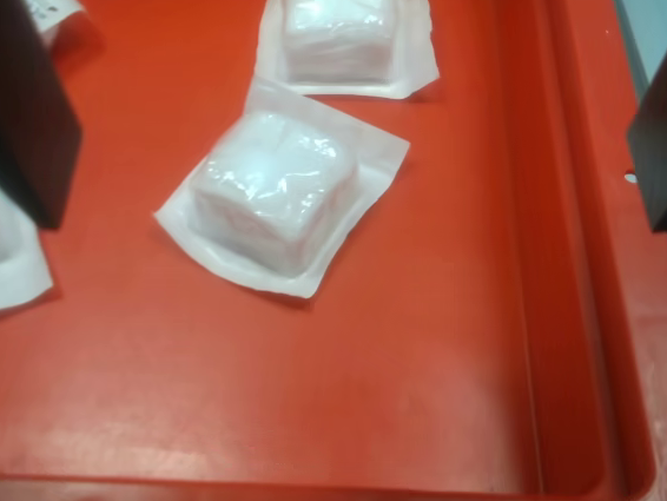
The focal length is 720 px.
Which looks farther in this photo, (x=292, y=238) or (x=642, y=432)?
(x=292, y=238)

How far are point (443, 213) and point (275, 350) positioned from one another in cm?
8.6

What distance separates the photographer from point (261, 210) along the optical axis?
9.92 inches

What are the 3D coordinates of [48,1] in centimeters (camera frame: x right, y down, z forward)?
(-12.7, -11.2, 32.3)

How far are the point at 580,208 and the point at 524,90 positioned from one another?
8.2 centimetres

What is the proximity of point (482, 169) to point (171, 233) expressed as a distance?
12.7cm

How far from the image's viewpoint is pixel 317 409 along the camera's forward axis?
243 mm

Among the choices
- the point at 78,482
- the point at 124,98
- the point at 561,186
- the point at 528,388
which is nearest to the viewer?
the point at 78,482

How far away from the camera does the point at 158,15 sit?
1.148 ft

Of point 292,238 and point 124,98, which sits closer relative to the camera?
point 292,238

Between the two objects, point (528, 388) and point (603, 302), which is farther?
point (528, 388)

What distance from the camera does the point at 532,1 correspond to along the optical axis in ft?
0.862

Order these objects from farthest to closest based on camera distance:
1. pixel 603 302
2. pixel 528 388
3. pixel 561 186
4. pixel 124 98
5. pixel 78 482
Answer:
pixel 124 98 → pixel 528 388 → pixel 561 186 → pixel 603 302 → pixel 78 482

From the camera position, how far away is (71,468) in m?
0.236

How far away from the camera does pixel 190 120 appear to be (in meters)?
0.313

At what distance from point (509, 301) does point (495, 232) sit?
30mm

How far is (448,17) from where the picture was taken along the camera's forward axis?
0.341 metres

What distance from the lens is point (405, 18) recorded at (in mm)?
322

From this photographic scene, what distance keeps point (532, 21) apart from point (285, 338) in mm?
146

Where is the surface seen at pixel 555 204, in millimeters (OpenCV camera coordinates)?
(68, -14, 221)

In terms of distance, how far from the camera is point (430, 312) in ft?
0.852

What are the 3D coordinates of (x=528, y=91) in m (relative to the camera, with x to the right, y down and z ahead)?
(0.071, -0.058, 0.264)

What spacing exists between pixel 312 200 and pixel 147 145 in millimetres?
90
